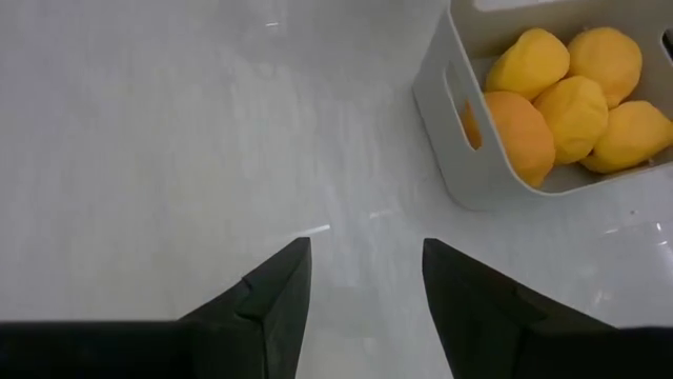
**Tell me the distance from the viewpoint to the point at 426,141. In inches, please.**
11 inches

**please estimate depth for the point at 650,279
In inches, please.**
11 inches

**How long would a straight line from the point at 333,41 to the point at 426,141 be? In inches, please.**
4 inches

